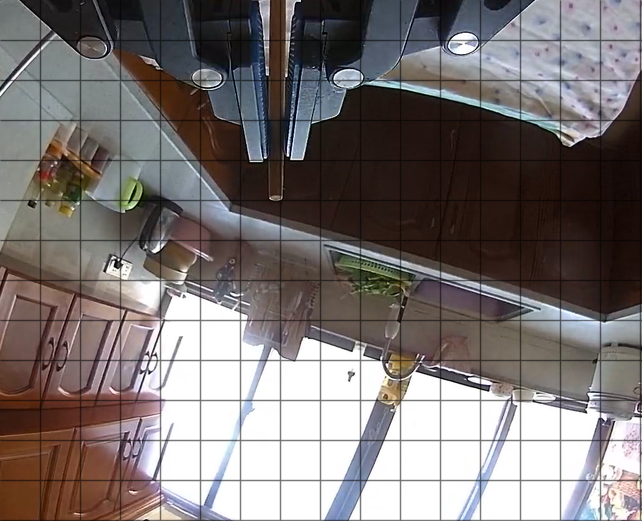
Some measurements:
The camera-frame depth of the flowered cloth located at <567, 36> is 0.30 m.
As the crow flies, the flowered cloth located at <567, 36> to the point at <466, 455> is 1.92 m.
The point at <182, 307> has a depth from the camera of 1.98 m.
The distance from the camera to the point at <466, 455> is 1.67 m.
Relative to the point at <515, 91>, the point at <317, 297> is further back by 1.28 m.
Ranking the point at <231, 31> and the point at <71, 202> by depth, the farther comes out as the point at <71, 202>.
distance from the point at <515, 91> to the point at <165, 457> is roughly 1.99 m
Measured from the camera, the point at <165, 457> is 1.60 m away.
